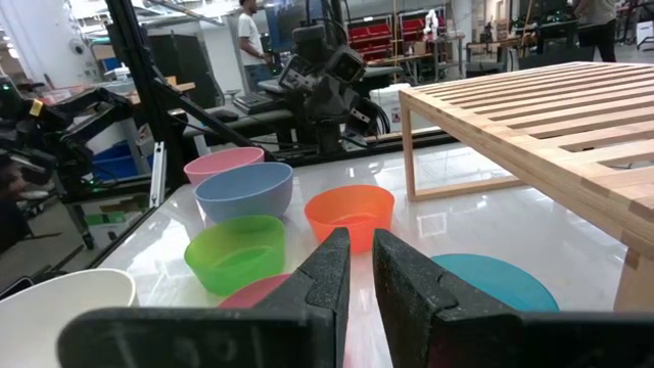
How much space is there between your fingertips and the green bowl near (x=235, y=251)?
[A] 38.9cm
[B] 77.2cm
A
